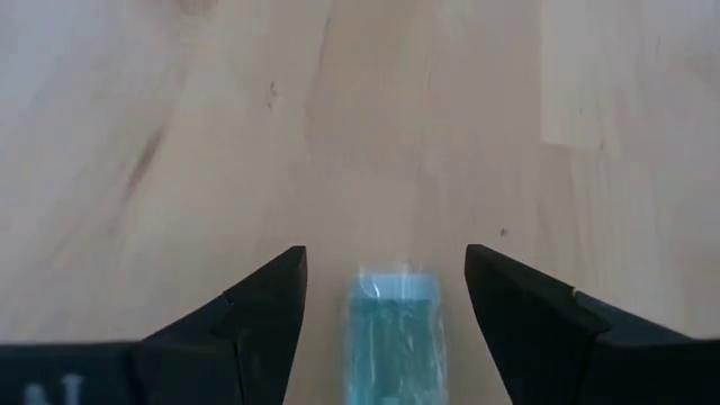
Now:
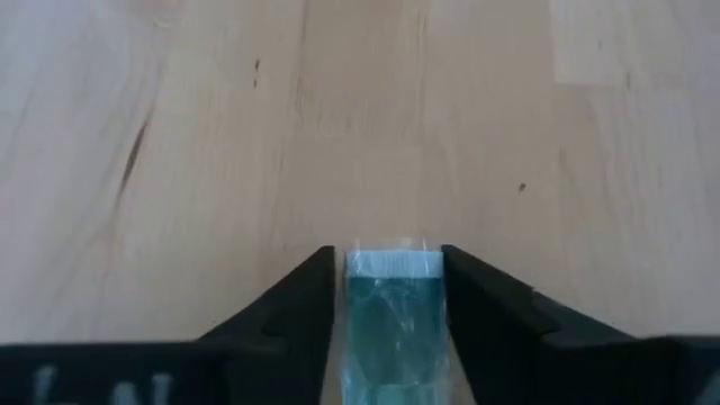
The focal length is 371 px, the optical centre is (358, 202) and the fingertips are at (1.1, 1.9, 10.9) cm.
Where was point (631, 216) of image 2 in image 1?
[595, 270]
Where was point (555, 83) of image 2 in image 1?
[540, 142]
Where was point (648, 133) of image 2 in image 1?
[615, 197]
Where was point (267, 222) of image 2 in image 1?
[265, 235]
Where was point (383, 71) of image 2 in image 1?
[389, 110]
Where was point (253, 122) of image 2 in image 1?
[264, 140]
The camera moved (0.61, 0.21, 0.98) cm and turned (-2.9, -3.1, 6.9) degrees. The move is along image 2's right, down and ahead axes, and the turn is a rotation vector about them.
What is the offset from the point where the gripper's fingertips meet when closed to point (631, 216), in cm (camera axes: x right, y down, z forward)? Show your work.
In image 1: (595, 270)
Lens distortion: small
Without the rotation = (595, 270) rotated by (2.9, 3.1, -6.9) degrees = (628, 222)
Parallax in y = 222 - 216 = 6 px, too small to triangulate
Estimated depth ≈ 12.0 cm
Right of the camera ≈ 9.0 cm
Down from the camera ≈ 0.5 cm
From the fingertips = (right, down, depth) - fingertips = (9.0, 0.5, 12.0) - (1.1, 1.9, 10.9) = (7.9, -1.4, 1.1) cm
Between the fingers? no
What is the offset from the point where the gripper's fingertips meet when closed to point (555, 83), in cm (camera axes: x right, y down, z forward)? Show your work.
In image 1: (540, 142)
Lens distortion: small
Without the rotation = (540, 142) rotated by (2.9, 3.1, -6.9) degrees = (558, 97)
Parallax in y = 97 - 83 = 14 px
Pixels from centre = 97 - 202 = -105 px
Depth = (focal length * move down - pixels from centre * move ahead) / parallax = (371 * 0.21 - (-105) * 0.98) / 14 = (77.91 - (-102.9)) / 14 = 180.81 / 14 = 12.9 cm
Right of the camera = (x - centre x) * depth / focal length = (555 - 358) * 12.9 / 371 = 6.8 cm
Down from the camera = (y - centre y) * depth / focal length = (83 - 202) * 12.9 / 371 = -4.1 cm
From the fingertips = (right, down, depth) - fingertips = (6.8, -4.1, 12.9) - (1.1, 1.9, 10.9) = (5.7, -6.0, 2.0) cm
Between the fingers? no
